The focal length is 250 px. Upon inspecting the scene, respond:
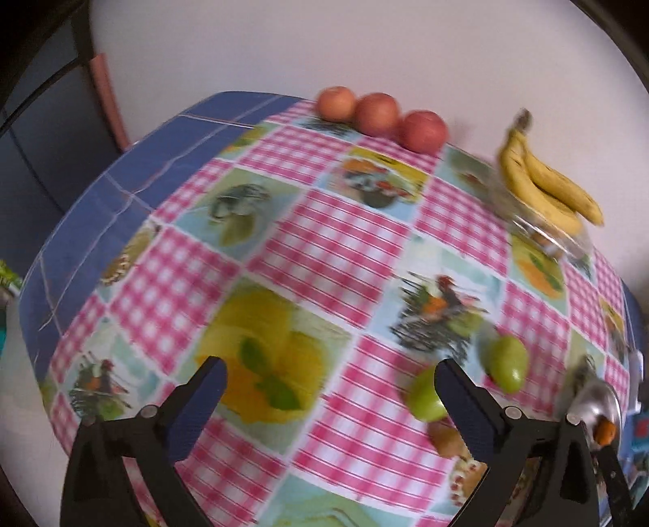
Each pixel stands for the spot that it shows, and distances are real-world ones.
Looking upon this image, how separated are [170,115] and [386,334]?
1.002 m

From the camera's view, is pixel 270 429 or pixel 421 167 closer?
pixel 270 429

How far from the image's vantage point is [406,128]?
12.03 inches

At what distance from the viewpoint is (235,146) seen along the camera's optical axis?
32.2 centimetres

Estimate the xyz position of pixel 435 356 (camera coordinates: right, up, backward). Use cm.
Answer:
(9.3, -6.2, -19.7)

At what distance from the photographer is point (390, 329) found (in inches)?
8.15

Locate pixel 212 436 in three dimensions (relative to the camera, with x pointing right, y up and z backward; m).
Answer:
(-0.093, -0.121, -0.157)

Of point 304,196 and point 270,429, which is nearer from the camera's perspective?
point 270,429

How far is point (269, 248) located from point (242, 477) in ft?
0.687

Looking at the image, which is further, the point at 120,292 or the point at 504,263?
the point at 504,263

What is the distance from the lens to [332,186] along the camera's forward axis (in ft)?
0.910

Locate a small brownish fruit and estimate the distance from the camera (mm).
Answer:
(446,438), 150 mm

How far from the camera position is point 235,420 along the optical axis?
0.543ft

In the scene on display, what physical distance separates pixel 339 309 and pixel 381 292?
0.041m

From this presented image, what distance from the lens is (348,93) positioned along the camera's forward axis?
0.322 meters

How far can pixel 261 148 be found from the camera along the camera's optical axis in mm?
314

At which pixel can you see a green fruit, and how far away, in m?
[424, 395], 0.153 m

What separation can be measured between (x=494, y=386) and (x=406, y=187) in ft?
0.813

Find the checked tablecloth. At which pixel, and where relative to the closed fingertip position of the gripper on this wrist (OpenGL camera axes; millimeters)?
(333, 239), offset (5, 80, -114)

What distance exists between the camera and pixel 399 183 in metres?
0.287

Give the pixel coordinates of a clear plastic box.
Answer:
[540, 233]
